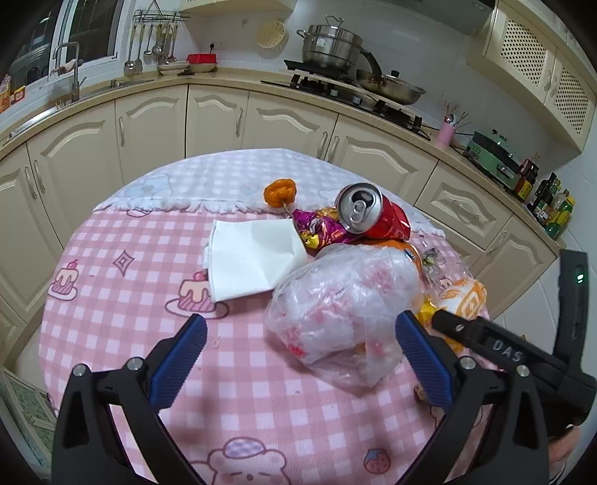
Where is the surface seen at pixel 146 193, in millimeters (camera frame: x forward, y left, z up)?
(253, 208, 76)

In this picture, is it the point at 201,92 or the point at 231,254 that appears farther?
the point at 201,92

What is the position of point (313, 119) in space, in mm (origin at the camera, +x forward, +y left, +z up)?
(786, -49, 502)

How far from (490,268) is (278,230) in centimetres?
108.2

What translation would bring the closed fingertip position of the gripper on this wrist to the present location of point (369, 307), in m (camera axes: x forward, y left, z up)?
(0.009, -0.045, -0.002)

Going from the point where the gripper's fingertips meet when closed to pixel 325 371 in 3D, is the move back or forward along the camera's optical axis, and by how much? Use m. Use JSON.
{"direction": "forward", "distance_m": 0.022}

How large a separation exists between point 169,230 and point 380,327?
227 millimetres

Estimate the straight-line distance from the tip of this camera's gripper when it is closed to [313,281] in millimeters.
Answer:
31

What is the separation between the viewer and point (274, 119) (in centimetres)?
84.3

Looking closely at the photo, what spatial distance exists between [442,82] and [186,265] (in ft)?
4.688

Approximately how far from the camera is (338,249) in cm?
17.5

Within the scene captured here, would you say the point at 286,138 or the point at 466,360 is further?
the point at 286,138

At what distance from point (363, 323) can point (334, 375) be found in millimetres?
54

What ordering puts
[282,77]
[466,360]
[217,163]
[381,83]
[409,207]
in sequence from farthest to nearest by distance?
[282,77]
[381,83]
[409,207]
[217,163]
[466,360]

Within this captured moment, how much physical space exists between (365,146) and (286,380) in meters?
0.826

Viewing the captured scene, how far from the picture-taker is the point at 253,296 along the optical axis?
0.644 ft

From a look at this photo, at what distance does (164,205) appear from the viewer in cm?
24.6

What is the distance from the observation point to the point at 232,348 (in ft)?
0.517

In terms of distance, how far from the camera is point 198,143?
1055 mm

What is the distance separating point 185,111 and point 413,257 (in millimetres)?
1285

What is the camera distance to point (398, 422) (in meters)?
0.135

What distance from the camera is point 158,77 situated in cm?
90.1

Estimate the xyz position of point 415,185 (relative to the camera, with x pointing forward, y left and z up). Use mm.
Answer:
(772, -439, 245)

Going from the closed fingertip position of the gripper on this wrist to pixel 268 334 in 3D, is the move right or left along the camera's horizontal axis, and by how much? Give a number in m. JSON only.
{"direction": "left", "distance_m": 0.025}

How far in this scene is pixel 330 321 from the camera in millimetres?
141

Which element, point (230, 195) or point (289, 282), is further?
point (230, 195)

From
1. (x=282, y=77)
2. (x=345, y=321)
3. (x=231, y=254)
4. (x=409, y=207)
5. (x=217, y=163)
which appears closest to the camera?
(x=345, y=321)
